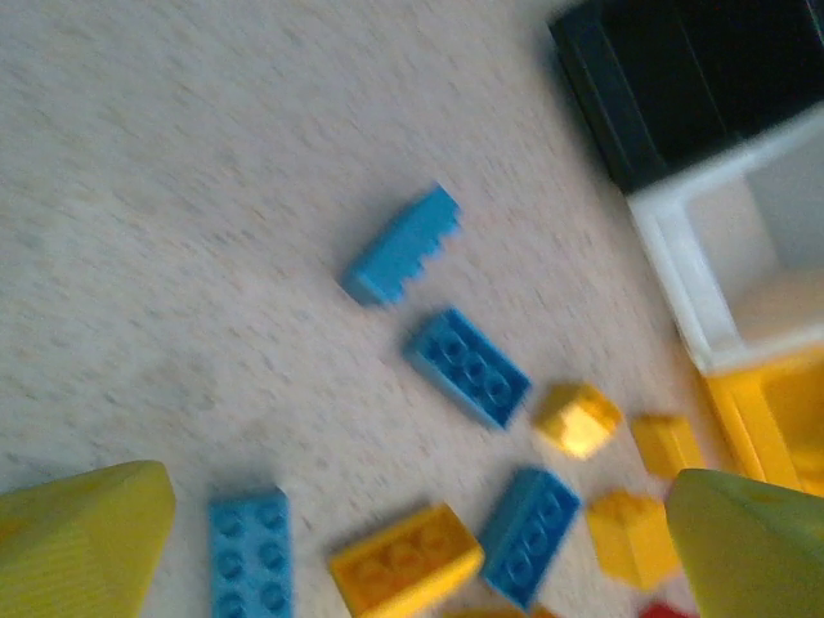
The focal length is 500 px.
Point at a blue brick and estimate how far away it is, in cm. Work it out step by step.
Pixel: (451, 353)
Opposite edges: (447, 394), (493, 345)
Span in the image = sqrt((493 - 447)^2 + (394 - 345)^2) = 67 px
Real span: about 3.5 cm
Distance from the camera = focal length * real span / span in the image = 500 * 3.5 / 67 = 26.1 cm
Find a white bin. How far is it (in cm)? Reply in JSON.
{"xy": [730, 228], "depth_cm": 38.6}
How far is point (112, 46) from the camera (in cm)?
22.2
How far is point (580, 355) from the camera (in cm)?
31.0
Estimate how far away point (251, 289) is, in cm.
23.4
